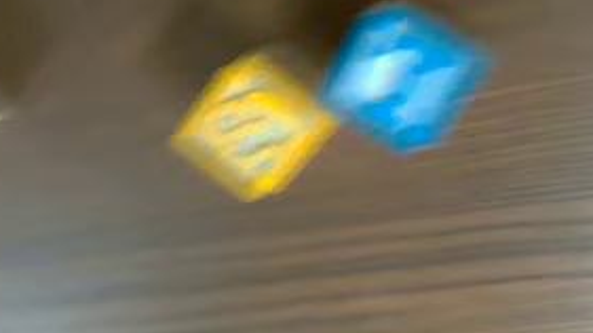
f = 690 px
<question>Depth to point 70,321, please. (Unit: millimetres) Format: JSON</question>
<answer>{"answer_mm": 277}</answer>
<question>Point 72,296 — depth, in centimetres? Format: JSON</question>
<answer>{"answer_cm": 27.2}</answer>
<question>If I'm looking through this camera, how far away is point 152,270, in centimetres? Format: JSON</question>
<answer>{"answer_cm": 26.1}</answer>
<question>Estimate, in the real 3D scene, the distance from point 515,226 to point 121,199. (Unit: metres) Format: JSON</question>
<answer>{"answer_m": 0.139}</answer>
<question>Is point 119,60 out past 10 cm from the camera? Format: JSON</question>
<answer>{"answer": true}</answer>
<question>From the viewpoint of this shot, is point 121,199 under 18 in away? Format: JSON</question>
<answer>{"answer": true}</answer>
